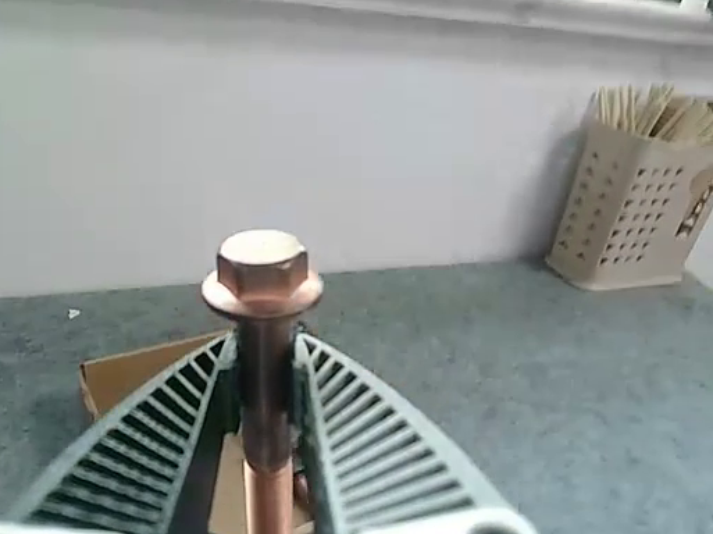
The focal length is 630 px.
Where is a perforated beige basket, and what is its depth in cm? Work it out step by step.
Position in the image: (642, 210)
Edges: (612, 288), (661, 140)
Span in pixels = √((661 - 612)² + (288 - 140)²) = 156 px
Physical span ≈ 15.7 cm
Distance = focal length · physical span / span in pixels = 630 · 15.7 / 156 = 63.4 cm
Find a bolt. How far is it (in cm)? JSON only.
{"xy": [263, 342], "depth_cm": 11.8}
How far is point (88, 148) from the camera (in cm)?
47.1
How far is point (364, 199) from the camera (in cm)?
58.4
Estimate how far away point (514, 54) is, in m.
0.56
